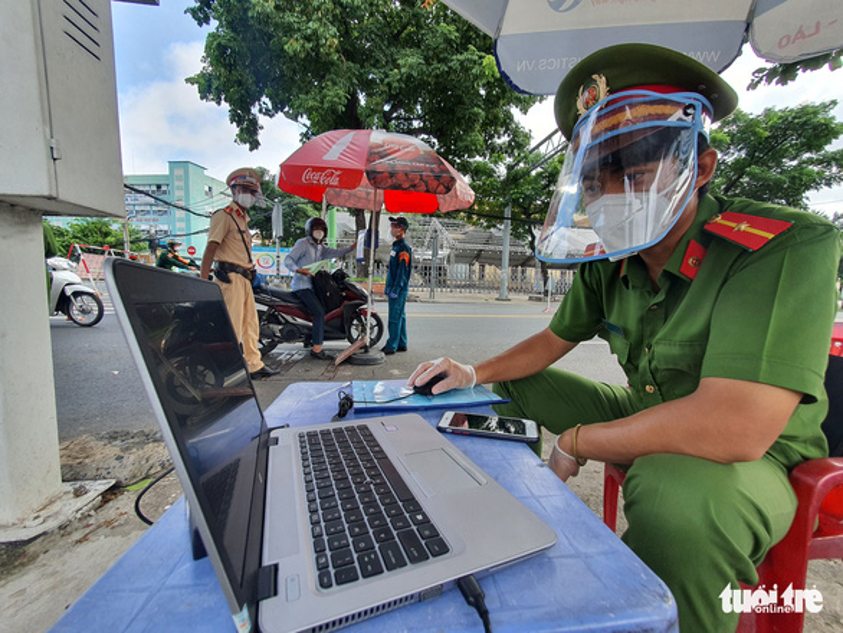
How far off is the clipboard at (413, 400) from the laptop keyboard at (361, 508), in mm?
324 millimeters
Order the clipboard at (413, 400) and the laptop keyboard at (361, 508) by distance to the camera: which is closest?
the laptop keyboard
